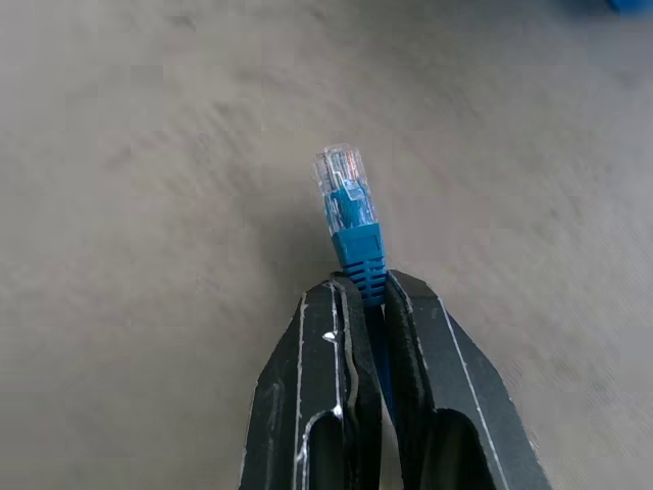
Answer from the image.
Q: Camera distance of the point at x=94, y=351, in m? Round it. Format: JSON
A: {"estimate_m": 0.11}
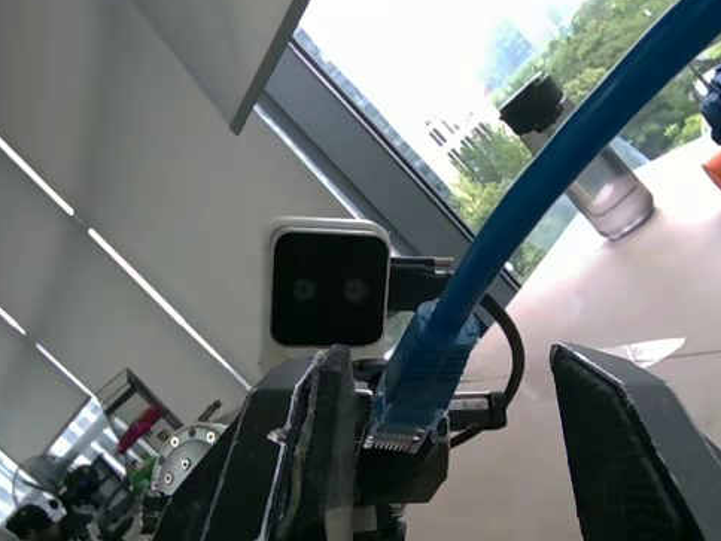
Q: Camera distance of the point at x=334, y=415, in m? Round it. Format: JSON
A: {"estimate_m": 0.08}
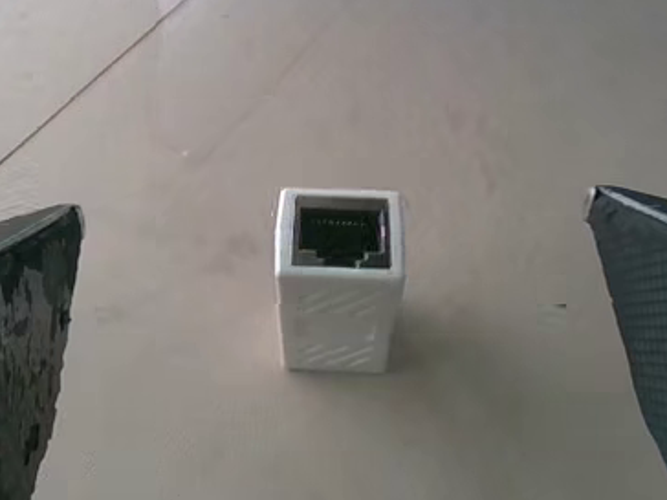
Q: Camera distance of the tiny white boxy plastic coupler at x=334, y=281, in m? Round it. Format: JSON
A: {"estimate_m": 0.12}
